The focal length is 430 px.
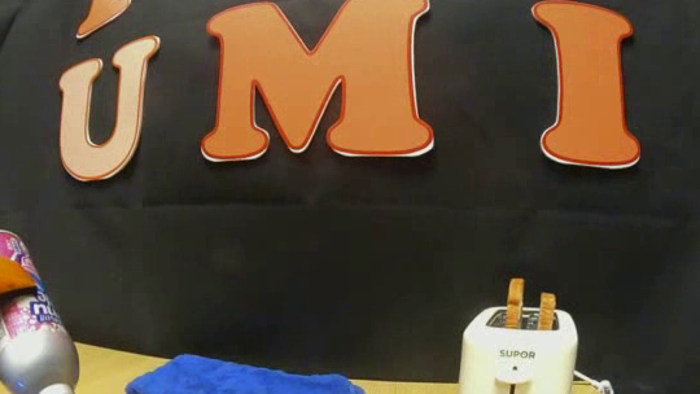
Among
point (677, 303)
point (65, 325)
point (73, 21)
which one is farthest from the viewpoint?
point (73, 21)

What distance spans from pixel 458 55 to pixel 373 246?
362 millimetres

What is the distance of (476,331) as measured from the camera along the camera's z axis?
0.40 meters

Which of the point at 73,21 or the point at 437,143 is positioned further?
the point at 73,21

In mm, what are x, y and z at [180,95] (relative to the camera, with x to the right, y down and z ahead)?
(-318, -233, 732)

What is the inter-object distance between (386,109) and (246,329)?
0.48 metres

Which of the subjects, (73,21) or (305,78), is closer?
(305,78)

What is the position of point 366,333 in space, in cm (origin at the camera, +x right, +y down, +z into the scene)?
(2.6, 24.7, 63.1)

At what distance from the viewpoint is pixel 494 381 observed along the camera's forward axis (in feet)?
1.16

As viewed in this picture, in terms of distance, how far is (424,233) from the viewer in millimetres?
609

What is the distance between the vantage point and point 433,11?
1.976 feet

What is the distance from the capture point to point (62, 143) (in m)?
0.82

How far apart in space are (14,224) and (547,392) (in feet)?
4.04

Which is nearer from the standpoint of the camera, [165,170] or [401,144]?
[401,144]

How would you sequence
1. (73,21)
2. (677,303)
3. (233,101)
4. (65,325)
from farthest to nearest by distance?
(73,21), (65,325), (233,101), (677,303)

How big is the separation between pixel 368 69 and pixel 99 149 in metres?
0.59

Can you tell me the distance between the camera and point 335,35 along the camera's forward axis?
0.65 m

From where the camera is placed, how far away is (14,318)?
0.670 ft

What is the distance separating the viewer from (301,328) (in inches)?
25.76

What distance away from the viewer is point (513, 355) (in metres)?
0.35

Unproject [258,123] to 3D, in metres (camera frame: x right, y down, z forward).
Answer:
(-0.152, -0.144, 0.683)

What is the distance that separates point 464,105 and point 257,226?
1.291ft

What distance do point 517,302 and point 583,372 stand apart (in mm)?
263
